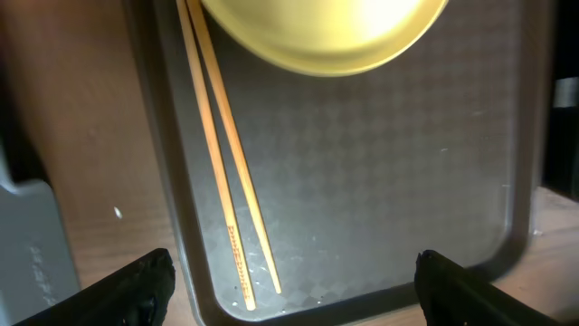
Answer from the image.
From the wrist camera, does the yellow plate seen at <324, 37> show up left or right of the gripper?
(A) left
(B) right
B
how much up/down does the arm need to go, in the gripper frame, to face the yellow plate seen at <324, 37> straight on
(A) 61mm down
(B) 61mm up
B
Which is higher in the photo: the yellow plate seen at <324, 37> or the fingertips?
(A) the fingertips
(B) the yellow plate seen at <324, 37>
B
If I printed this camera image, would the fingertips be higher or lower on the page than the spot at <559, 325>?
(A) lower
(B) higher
B
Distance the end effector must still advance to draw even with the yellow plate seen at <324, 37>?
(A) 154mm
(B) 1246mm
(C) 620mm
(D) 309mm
A
